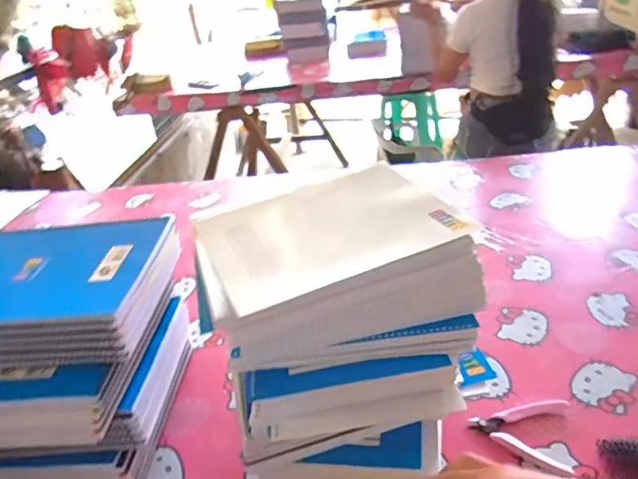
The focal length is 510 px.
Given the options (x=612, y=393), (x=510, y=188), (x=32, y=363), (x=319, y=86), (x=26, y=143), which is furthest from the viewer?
(x=319, y=86)

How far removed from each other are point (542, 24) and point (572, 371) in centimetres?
128.8

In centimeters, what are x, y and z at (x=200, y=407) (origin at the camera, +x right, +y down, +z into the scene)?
(-16.1, 22.9, 69.8)

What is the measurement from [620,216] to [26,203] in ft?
4.605

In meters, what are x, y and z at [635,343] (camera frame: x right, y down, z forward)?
(0.437, 0.144, 0.694)

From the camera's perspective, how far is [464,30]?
1.559m

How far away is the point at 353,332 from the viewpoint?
507mm

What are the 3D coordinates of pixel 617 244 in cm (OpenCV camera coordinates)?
(53.2, 0.8, 89.8)

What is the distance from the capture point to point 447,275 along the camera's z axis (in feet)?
1.632

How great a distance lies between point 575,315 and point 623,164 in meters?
0.590

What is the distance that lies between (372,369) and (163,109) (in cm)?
197.8

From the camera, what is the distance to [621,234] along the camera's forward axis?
916mm

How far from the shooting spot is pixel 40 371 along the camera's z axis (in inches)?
21.85

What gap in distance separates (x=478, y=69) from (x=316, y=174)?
78.5 cm

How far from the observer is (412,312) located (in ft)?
1.661

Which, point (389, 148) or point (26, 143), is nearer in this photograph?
point (26, 143)

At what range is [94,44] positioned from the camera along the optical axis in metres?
1.717

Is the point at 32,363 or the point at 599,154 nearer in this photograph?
the point at 32,363

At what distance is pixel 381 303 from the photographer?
0.492 metres

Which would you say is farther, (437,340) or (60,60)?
(60,60)

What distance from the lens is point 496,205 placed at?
1083 mm

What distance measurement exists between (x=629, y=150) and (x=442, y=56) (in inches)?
31.88

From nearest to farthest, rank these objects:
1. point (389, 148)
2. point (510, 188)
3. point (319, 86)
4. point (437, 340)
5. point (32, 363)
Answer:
point (437, 340)
point (32, 363)
point (510, 188)
point (319, 86)
point (389, 148)
